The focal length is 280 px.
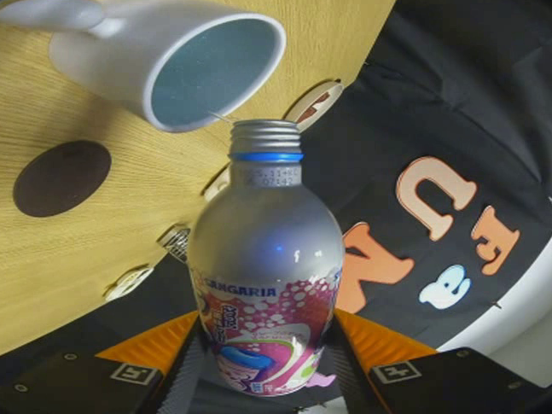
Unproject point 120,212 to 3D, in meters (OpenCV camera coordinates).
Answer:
(-0.223, 0.007, 0.359)

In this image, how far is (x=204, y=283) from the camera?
9.9 cm

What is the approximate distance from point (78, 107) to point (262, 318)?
0.675 ft

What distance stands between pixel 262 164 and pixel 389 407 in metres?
0.101

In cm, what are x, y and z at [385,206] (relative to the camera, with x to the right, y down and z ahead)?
(35.0, -0.5, 84.8)

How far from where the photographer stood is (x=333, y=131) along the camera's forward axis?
2.774 feet

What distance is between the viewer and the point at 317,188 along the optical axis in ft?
2.853

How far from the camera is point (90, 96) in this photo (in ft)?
0.523

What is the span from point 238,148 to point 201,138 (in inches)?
12.06

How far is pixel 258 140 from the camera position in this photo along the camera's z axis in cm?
9.9

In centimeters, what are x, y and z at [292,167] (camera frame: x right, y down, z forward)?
(0.6, -1.7, 10.4)

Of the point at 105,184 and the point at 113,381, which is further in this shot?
the point at 105,184

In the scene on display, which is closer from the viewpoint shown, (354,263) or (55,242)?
(55,242)

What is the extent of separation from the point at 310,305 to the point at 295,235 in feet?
0.104

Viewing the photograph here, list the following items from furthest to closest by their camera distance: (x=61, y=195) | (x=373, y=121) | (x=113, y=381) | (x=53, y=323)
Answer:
(x=373, y=121) → (x=53, y=323) → (x=61, y=195) → (x=113, y=381)

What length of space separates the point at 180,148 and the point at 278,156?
11.60 inches

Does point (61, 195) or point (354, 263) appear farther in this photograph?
point (354, 263)

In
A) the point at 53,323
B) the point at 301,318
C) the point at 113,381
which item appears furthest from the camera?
the point at 53,323

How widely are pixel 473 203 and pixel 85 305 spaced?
1220mm

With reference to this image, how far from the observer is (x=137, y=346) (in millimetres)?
90

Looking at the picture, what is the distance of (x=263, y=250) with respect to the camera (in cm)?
9.1

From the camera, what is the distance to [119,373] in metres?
0.062

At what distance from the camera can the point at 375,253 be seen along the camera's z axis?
863mm
